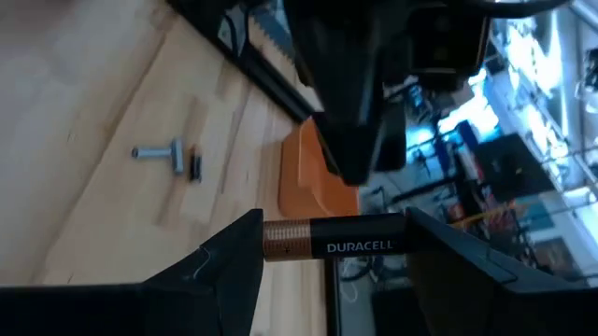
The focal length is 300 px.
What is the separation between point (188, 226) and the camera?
0.34 metres

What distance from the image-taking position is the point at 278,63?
0.67 metres

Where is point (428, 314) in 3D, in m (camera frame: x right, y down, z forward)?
(0.036, 0.040, 0.085)

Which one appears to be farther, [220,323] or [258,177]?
[258,177]

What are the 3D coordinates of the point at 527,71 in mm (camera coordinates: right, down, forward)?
(3423, -1504, 4566)

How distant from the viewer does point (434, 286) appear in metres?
0.08

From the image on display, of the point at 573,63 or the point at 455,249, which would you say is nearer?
the point at 455,249

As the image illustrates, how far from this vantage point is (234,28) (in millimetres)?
510

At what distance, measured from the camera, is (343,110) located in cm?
11.7

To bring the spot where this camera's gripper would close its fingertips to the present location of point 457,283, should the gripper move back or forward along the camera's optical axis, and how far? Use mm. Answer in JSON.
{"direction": "back", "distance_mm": 38}

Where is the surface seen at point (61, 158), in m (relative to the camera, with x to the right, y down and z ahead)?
(-0.209, -0.011, 0.261)

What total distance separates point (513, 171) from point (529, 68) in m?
3.13

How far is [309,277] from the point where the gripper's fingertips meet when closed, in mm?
409

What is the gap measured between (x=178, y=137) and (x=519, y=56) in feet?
19.17

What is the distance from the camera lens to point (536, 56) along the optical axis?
452.2cm

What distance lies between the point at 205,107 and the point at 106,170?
0.18 meters

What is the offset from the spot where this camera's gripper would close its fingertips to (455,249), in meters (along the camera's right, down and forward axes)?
(0.026, 0.001, -0.037)

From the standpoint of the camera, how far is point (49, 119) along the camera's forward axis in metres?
0.26

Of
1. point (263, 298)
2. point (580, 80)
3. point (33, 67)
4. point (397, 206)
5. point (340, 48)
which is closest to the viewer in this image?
point (340, 48)

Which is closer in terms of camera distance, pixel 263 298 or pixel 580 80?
pixel 263 298

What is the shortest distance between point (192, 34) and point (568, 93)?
5.46 metres

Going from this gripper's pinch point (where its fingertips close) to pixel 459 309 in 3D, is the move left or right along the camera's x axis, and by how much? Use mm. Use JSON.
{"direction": "right", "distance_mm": 26}

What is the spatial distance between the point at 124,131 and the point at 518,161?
114.80 inches

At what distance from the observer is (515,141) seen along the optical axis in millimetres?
2623

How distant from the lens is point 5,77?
250mm

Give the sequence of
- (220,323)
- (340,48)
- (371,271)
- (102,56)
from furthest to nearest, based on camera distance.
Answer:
(371,271) → (102,56) → (340,48) → (220,323)

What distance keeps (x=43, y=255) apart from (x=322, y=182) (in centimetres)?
46.4
